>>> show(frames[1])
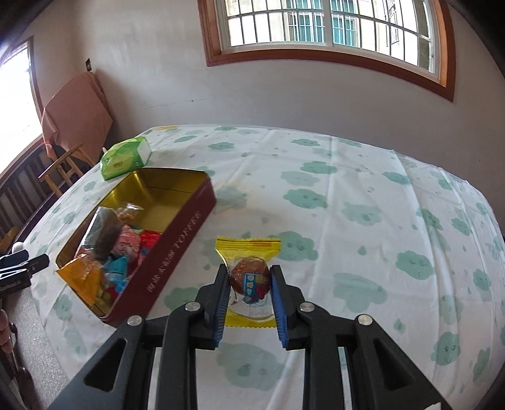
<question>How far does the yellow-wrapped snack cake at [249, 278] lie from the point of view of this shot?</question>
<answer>10.4 cm</answer>
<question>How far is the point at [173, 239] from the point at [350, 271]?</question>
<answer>20.6 cm</answer>
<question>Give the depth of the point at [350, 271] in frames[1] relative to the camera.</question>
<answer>19.5 cm</answer>
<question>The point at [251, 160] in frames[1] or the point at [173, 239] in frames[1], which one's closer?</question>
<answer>the point at [173, 239] in frames[1]</answer>
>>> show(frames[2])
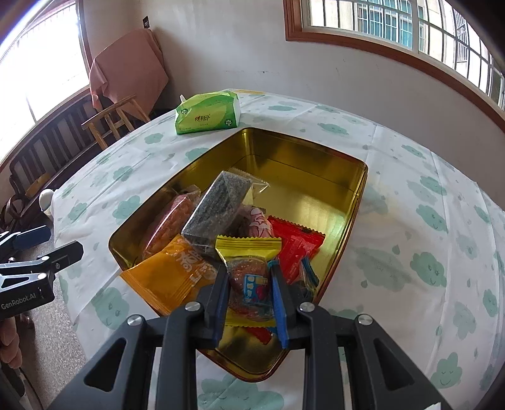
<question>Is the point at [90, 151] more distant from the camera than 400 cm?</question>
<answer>no</answer>
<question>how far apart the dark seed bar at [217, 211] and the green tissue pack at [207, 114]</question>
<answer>29.6 cm</answer>
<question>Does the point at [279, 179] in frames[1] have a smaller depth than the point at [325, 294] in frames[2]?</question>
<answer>no</answer>
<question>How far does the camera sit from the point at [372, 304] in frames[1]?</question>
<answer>16.2 cm</answer>
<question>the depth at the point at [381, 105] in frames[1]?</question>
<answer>73.6 cm</answer>
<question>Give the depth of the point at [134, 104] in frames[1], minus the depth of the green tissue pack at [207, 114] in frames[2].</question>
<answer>108.4 cm</answer>
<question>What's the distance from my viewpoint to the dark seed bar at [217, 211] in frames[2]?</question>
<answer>13.3 cm</answer>
